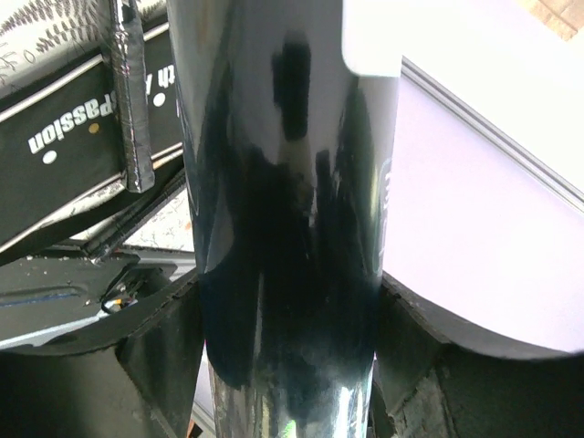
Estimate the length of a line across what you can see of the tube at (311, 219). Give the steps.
Actual size: about 5.2 cm
Edges: (192, 219), (384, 219)
Size in the image = 384 - 192 = 192 px
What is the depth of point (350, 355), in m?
0.105
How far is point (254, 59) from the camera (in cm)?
7.1
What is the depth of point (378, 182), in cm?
8.9
